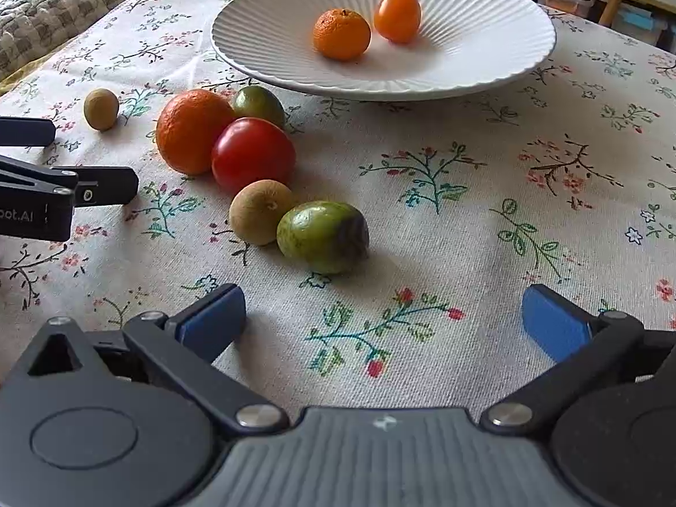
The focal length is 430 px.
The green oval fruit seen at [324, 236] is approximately 3.3cm in width.
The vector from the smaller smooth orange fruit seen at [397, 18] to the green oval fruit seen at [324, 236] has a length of 18.5cm.
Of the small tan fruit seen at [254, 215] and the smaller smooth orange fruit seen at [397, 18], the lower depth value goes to the small tan fruit.
